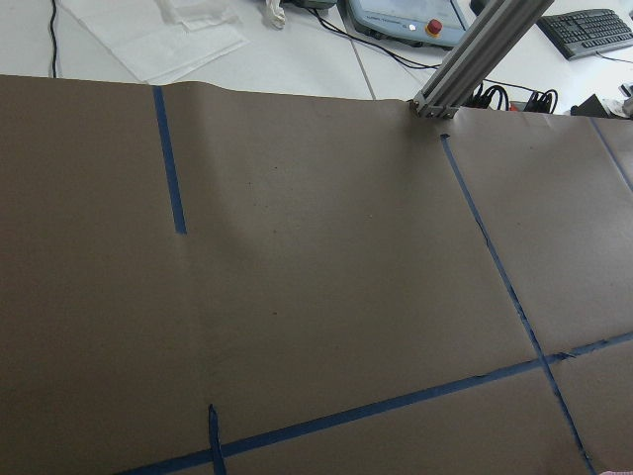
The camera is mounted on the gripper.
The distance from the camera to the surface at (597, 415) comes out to 552 mm.
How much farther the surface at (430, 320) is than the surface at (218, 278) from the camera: 73 mm.
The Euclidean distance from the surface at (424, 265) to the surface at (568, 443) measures 254 mm.
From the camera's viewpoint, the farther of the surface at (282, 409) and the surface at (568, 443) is the surface at (568, 443).
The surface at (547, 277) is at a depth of 633 mm.
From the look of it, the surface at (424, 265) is 560 mm from the camera.
